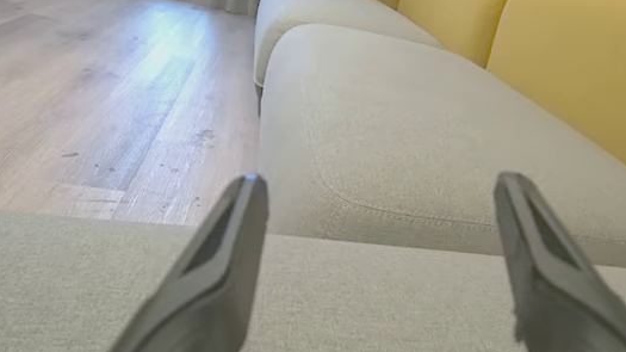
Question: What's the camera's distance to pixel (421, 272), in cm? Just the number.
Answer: 41.8

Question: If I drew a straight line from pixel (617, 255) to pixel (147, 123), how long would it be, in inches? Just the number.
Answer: 50.6

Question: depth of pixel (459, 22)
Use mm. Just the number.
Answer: 1842

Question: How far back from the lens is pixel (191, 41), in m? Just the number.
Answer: 2.643

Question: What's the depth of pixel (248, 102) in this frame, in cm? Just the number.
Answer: 197.6

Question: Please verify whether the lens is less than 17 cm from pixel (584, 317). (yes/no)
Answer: yes

